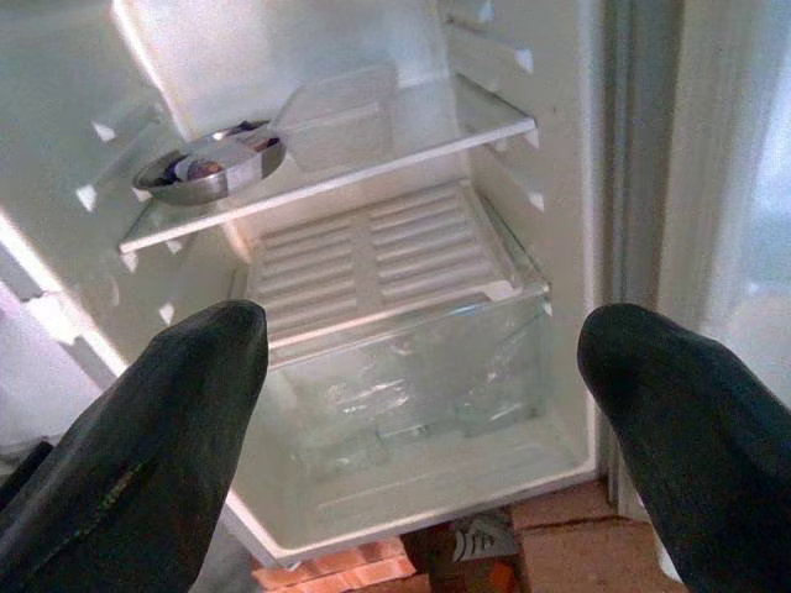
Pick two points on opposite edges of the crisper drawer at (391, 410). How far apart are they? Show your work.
True size ≈ 40.6 cm
Edges: (340, 217), (421, 524)
Size in pixels = √((421 - 340)² + (524 - 217)²) = 318 px
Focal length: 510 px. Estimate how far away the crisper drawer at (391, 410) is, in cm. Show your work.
Depth = focal length · true size / size in pixels = 510 · 40.6 / 318 = 65.1 cm
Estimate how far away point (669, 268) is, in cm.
31.6
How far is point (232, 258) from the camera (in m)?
0.683
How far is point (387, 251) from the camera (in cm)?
60.1
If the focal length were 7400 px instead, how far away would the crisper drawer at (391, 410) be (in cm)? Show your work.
Depth = focal length · true size / size in pixels = 7400 · 40.6 / 318 = 944.8 cm
